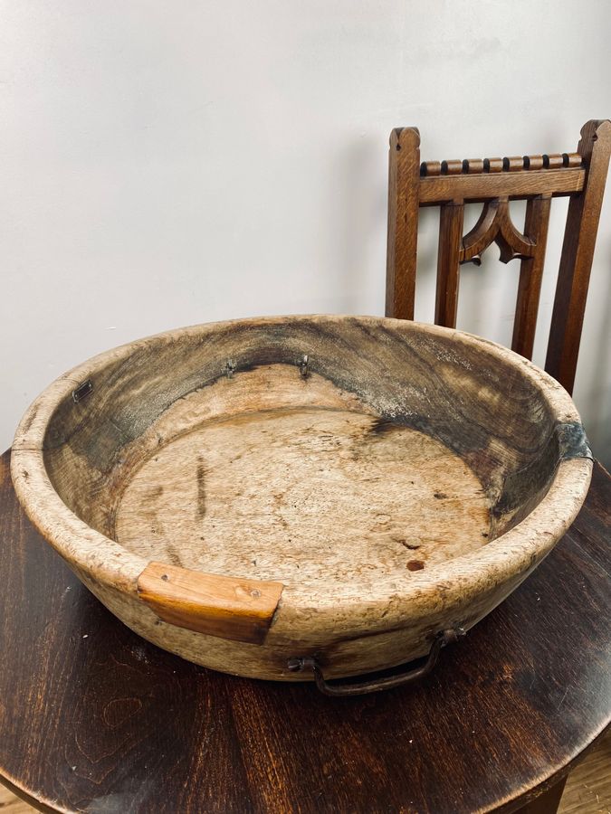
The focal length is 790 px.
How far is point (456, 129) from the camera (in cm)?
110.0
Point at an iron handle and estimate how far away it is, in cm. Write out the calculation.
Pixel: (377, 682)
Endpoints: (291, 671), (463, 635)
Span in pixels = √((463 − 291)² + (671 − 635)²) = 176 px
Actual span ≈ 13.3 cm
Distance from the camera = focal length × actual span ÷ span in pixels = 790 × 13.3 ÷ 176 = 59.7 cm
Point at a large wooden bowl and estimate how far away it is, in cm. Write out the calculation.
Pixel: (301, 488)
Endpoints: (16, 488), (587, 479)
Span in pixels = √((587 − 16)² + (488 − 479)²) = 571 px
Actual span ≈ 58.7 cm
Distance from the camera = focal length × actual span ÷ span in pixels = 790 × 58.7 ÷ 571 = 81.2 cm
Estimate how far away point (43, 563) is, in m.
0.786
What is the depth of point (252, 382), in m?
1.018
